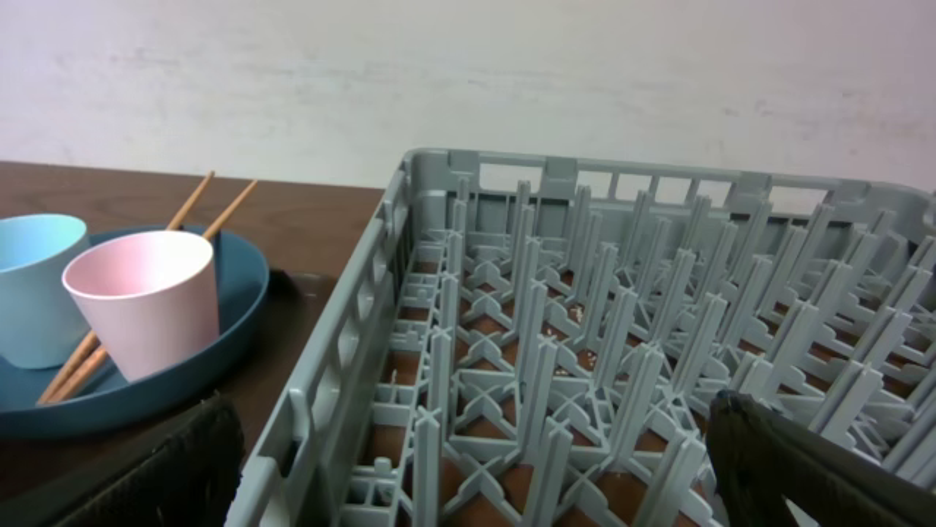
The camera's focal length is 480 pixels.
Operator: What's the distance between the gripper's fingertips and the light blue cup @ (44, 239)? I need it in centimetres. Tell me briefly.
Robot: approx 35.8 cm
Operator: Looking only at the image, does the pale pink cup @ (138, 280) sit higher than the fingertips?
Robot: Yes.
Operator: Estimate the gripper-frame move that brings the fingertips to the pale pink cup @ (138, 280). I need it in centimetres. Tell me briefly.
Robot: It's 21.1 cm left, 6.6 cm down and 19.7 cm forward.
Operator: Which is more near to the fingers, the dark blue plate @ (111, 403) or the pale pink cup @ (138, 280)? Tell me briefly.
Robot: The nearer one: the dark blue plate.
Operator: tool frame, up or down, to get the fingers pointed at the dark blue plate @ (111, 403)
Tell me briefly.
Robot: It's down.
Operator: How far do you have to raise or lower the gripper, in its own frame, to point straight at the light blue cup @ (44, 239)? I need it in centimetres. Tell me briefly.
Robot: Go 4.6 cm down.
